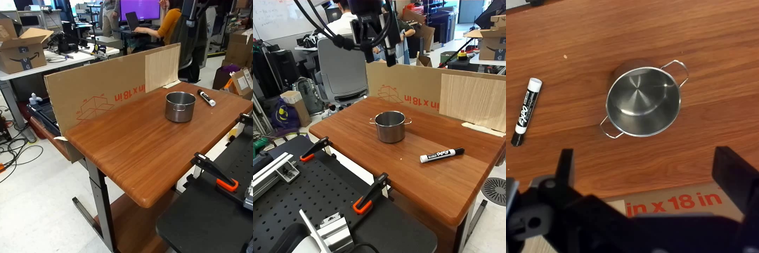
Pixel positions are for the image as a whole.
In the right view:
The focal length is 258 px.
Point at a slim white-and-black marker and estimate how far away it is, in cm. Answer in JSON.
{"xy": [526, 112], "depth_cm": 39.5}
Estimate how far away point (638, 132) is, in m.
0.355
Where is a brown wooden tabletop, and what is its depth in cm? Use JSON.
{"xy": [572, 115], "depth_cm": 41.4}
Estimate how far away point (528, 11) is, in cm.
35.2
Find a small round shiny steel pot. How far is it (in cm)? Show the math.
Location: (646, 105)
Edge pixels: (609, 90), (680, 108)
Span in the image = √((680 − 609)² + (108 − 90)²) = 73 px
Physical span ≈ 10.0 cm
Distance from the camera = focal length × physical span / span in the image = 258 × 10.0 / 73 = 35.3 cm
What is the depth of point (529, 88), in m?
0.380
